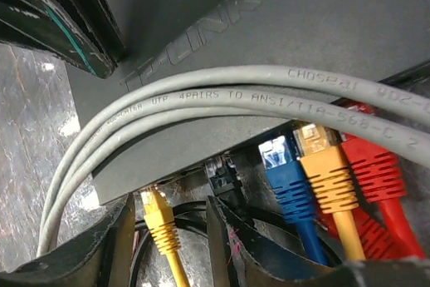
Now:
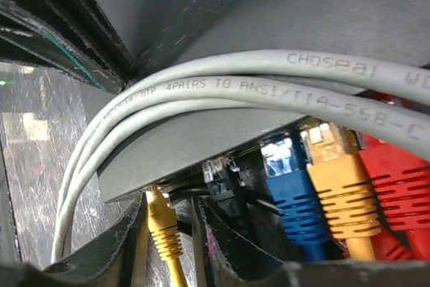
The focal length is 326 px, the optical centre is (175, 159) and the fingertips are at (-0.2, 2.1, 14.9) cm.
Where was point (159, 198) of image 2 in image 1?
[157, 197]
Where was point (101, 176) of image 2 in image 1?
[97, 178]
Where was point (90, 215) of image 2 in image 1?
[72, 220]
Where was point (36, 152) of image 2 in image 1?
[4, 160]
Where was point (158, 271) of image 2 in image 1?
[148, 267]
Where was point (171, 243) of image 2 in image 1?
[170, 237]
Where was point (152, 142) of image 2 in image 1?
[155, 145]
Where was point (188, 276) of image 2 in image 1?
[186, 266]
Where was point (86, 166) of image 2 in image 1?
[82, 168]
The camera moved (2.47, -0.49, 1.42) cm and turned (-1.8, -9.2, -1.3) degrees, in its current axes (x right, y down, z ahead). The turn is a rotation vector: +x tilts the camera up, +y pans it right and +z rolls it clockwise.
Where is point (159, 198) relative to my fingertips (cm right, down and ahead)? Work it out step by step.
Same point in image 1: (157, 197)
Lens distortion: small
Without the rotation = (157, 197) rotated by (1.8, 9.2, 1.3) degrees = (209, 187)
Parallax in x = 209 - 159 = 50 px
Pixels from centre = 209 - 175 = 34 px
Depth = (focal length × move right - pixels from centre × move ahead) / parallax = (326 × 2.47 - 34 × 1.42) / 50 = (805.22 - 48.28) / 50 = 756.94 / 50 = 15.1 cm
Right of the camera = (x - centre x) × depth / focal length = (159 - 175) × 15.1 / 326 = -0.7 cm
Down from the camera = (y - centre y) × depth / focal length = (198 - 159) × 15.1 / 326 = 1.8 cm
From the fingertips = (right, down, depth) - fingertips = (-0.7, 1.8, 15.1) - (-0.2, 2.1, 14.9) = (-0.5, -0.3, 0.2) cm
Between the fingers? yes
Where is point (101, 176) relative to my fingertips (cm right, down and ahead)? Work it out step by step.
Same point in image 1: (97, 178)
Lens distortion: small
Without the rotation = (97, 178) rotated by (1.8, 9.2, 1.3) degrees = (151, 166)
Parallax in x = 151 - 101 = 50 px
Pixels from centre = 151 - 175 = -24 px
Depth = (focal length × move right - pixels from centre × move ahead) / parallax = (326 × 2.47 - (-24) × 1.42) / 50 = (805.22 - (-34.08)) / 50 = 839.3 / 50 = 16.8 cm
Right of the camera = (x - centre x) × depth / focal length = (101 - 175) × 16.8 / 326 = -3.8 cm
Down from the camera = (y - centre y) × depth / focal length = (176 - 159) × 16.8 / 326 = 0.9 cm
From the fingertips = (right, down, depth) - fingertips = (-3.8, 0.9, 16.8) - (-0.2, 2.1, 14.9) = (-3.6, -1.2, 1.9) cm
Between the fingers? no
